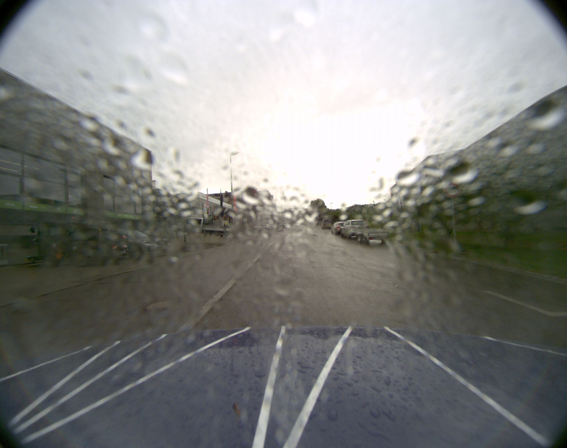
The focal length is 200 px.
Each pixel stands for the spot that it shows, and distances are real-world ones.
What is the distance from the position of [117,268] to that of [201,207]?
21.0 meters

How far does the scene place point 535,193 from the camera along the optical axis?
7.73 meters

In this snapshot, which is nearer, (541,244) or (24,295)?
(24,295)

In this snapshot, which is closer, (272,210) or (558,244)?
(558,244)

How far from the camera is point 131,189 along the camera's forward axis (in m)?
18.0

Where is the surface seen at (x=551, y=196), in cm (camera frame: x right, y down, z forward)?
(1001, -110, 745)

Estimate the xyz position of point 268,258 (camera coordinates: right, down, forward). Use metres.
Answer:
(-0.81, 1.61, 10.00)

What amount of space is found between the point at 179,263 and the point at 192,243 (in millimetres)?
9220

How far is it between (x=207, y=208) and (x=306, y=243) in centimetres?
1780

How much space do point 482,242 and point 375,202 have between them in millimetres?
8525

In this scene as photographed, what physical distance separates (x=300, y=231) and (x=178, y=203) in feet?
62.6

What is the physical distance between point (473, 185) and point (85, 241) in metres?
16.9

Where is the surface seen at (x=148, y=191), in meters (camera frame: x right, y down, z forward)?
(-12.02, -3.06, 17.54)

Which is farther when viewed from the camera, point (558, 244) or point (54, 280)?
point (558, 244)

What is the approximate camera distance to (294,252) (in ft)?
38.4

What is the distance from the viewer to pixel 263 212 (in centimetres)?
5499

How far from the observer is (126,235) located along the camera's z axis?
29.7 feet

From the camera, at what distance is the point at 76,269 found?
853cm

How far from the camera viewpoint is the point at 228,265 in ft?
27.6

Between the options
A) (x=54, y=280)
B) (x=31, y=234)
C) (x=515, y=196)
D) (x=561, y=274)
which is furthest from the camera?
(x=31, y=234)

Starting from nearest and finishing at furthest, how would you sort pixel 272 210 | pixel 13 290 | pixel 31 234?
pixel 13 290
pixel 31 234
pixel 272 210

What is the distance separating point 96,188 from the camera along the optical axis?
13.1 metres

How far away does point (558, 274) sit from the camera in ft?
17.3
